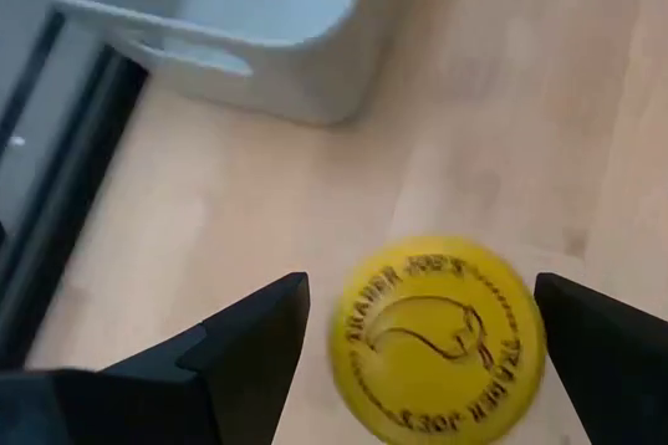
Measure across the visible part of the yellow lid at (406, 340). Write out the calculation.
Real span ≈ 4.9 cm
Endpoints: (329, 340), (545, 340)
Apparent span = 545 − 329 = 216 px
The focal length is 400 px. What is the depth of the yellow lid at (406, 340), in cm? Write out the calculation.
Distance from the camera = focal length × real span / apparent span = 400 × 4.9 / 216 = 9.1 cm
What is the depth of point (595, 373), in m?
0.08
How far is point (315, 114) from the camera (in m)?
0.20
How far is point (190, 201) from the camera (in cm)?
21.4
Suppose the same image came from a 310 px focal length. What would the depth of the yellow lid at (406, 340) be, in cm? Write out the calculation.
Distance from the camera = focal length × real span / apparent span = 310 × 4.9 / 216 = 7.0 cm
